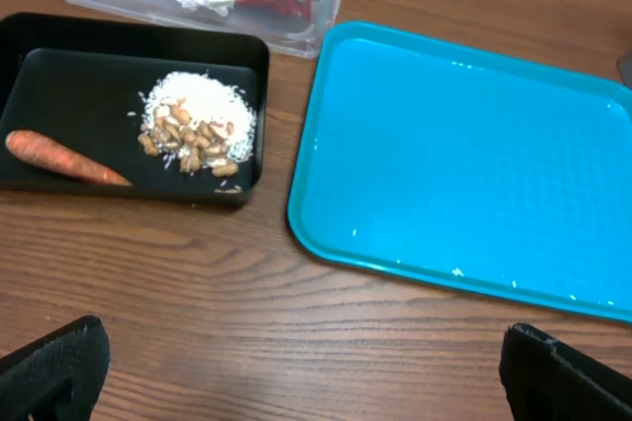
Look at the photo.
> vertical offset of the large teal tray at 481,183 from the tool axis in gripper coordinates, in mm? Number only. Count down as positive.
114
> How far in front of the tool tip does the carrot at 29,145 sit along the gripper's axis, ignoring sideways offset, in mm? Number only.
258
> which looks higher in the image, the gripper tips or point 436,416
the gripper tips
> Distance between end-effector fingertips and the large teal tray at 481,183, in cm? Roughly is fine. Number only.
40
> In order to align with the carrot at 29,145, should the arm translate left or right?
left
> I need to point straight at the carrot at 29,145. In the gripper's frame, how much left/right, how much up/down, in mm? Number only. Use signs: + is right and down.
-235, 45
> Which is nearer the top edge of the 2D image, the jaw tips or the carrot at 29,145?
the carrot at 29,145
